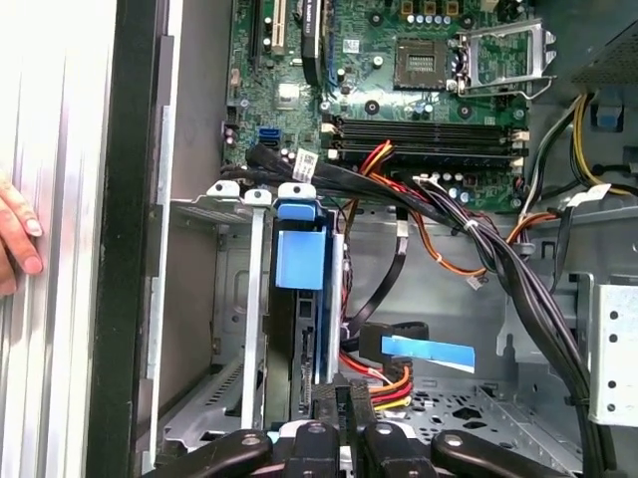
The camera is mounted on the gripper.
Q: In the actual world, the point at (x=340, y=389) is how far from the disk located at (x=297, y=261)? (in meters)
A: approximately 0.058 m
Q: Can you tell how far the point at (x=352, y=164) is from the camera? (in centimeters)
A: approximately 31.4 cm
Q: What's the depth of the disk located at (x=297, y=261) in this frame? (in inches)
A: approximately 7.1 in
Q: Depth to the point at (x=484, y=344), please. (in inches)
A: approximately 13.0 in
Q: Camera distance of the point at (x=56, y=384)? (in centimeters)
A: approximately 34.6 cm
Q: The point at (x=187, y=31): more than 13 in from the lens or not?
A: nope
